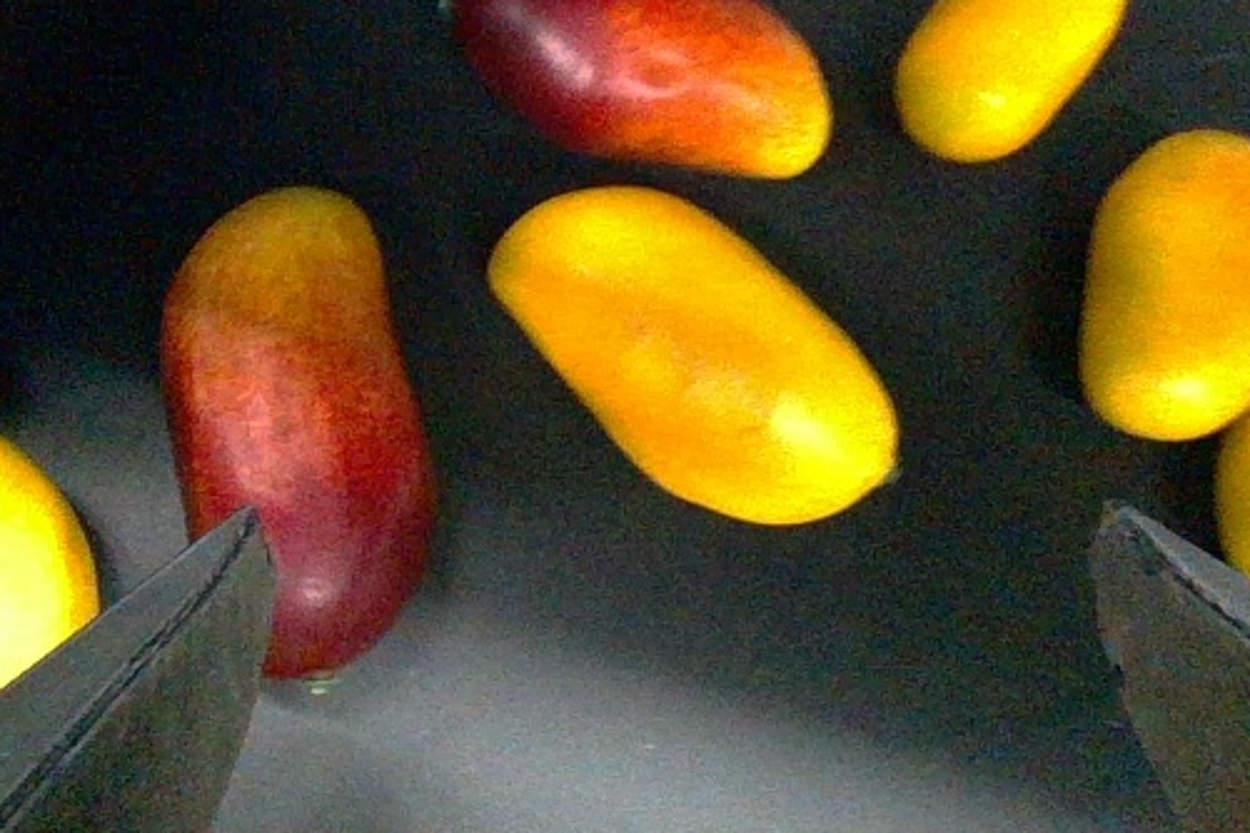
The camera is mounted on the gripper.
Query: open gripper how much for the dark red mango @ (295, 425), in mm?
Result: 57
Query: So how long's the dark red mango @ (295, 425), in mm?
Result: 115
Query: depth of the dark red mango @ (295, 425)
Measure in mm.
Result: 223
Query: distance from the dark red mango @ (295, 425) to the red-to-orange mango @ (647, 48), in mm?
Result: 138
